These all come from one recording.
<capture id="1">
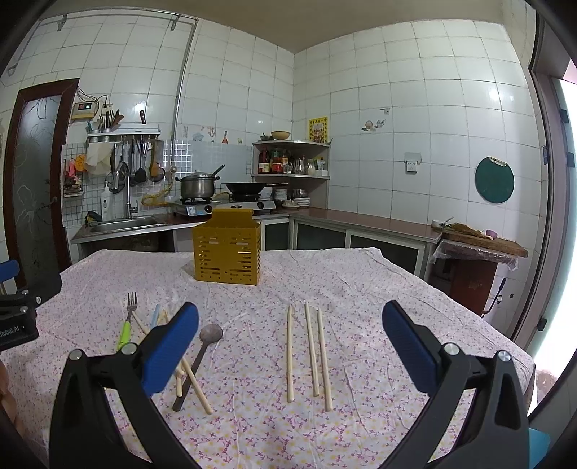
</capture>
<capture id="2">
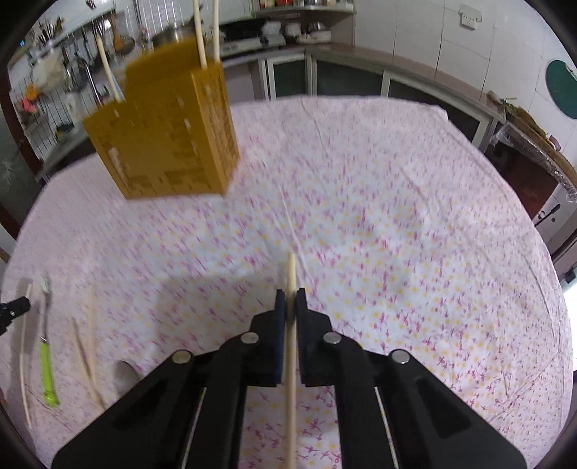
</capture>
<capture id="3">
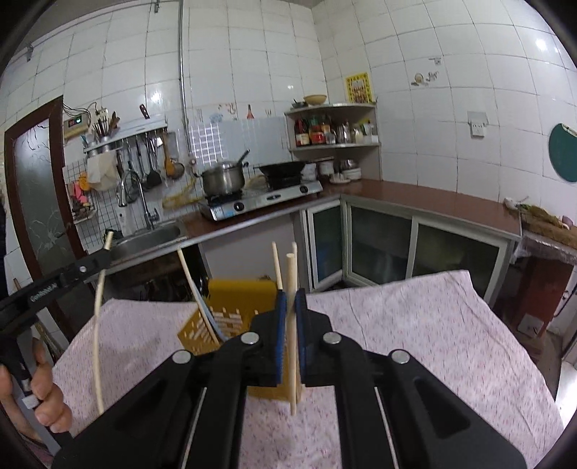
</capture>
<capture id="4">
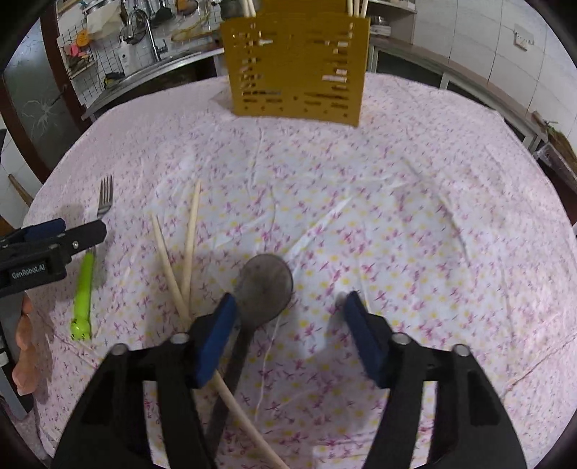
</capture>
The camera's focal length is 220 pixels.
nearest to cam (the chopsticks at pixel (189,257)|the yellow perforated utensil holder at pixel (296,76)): the chopsticks
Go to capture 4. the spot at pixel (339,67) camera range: 172 millimetres
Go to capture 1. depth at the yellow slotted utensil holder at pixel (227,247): 486 millimetres
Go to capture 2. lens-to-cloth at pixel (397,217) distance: 194 millimetres
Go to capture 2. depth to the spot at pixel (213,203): 220 millimetres
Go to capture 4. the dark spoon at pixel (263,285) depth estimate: 122 millimetres
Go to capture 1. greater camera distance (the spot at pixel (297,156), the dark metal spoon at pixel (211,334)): the spot at pixel (297,156)
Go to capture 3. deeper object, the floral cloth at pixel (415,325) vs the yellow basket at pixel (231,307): the floral cloth
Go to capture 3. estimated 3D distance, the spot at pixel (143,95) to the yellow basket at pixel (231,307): 1567 millimetres
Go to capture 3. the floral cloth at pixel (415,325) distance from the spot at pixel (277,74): 1959 millimetres
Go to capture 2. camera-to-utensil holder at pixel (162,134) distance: 165 millimetres
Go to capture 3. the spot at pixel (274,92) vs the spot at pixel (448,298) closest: the spot at pixel (448,298)
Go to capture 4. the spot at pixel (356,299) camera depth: 107 millimetres
